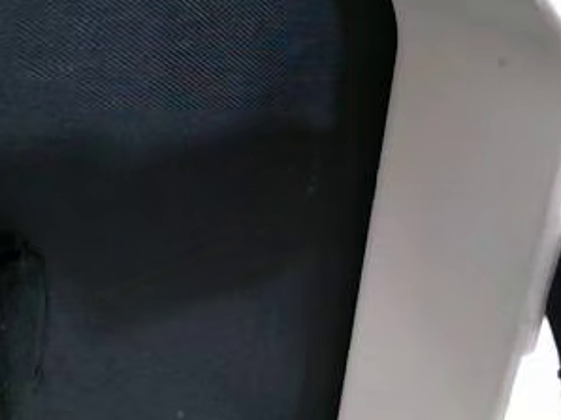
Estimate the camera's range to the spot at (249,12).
108 mm, roughly.

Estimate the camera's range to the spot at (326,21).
115 mm, roughly.

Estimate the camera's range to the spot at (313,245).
138 mm, roughly.

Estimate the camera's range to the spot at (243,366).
144 mm, roughly.

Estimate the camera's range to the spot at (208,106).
113 mm, roughly.

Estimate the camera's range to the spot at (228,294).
134 mm, roughly.

